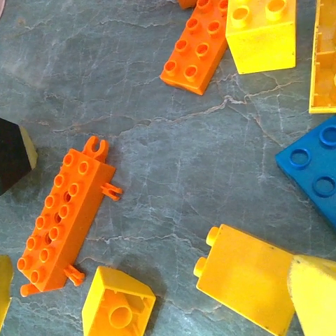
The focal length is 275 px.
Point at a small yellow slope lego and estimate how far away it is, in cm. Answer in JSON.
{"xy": [117, 307], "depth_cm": 15.0}
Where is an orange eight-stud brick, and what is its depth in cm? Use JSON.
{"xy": [198, 47], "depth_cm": 17.3}
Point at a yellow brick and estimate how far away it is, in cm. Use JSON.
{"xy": [244, 283], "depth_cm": 11.5}
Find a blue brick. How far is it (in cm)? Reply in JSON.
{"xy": [328, 175], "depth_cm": 11.6}
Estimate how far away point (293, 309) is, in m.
0.105
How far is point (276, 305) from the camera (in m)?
0.108
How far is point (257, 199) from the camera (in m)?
0.149
